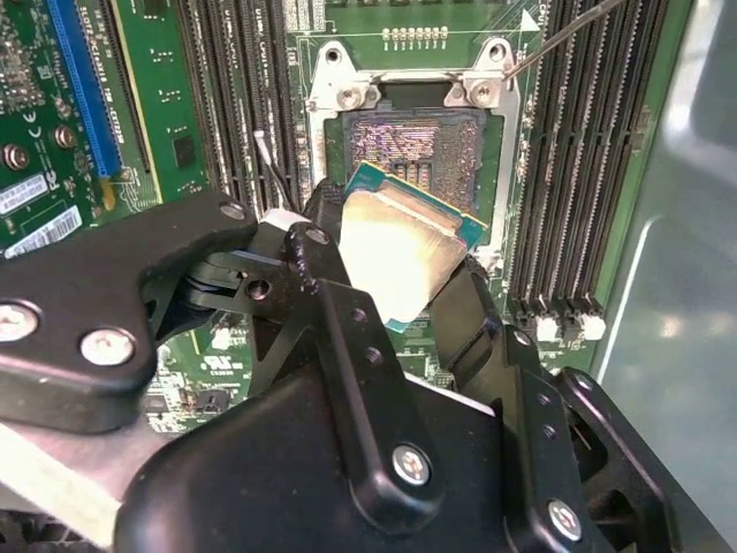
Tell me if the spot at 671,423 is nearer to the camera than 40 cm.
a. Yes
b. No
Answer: a
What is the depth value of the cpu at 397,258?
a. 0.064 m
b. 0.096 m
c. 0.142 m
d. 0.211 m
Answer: c
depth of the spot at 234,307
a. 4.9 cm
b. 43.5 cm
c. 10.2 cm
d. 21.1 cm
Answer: c
